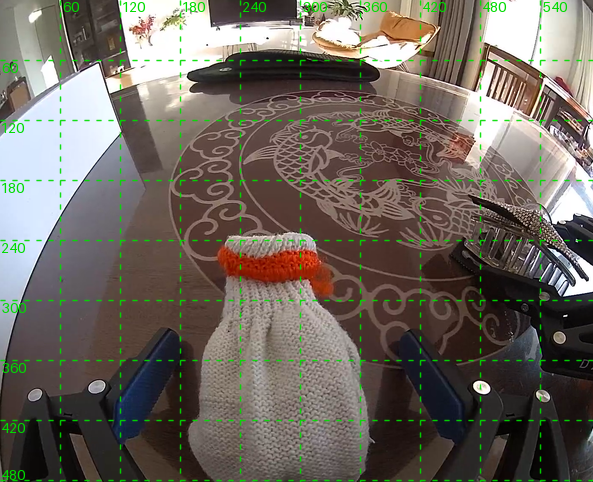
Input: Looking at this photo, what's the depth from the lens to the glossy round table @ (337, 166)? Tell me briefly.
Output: Close to 7.7 inches.
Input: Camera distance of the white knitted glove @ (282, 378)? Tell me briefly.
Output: 2.6 inches from the camera.
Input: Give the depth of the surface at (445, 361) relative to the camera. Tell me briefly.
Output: Depth: 3.0 inches.
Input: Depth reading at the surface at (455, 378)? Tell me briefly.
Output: Estimated at 2.6 inches.
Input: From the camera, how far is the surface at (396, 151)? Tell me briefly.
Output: Estimated at 8.5 inches.
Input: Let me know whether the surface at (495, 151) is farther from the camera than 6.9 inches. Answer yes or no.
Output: Yes.
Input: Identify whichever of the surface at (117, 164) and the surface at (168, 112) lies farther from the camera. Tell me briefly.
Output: The surface at (168, 112).
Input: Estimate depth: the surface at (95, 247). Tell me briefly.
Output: The surface at (95, 247) sits about 5.7 inches away.
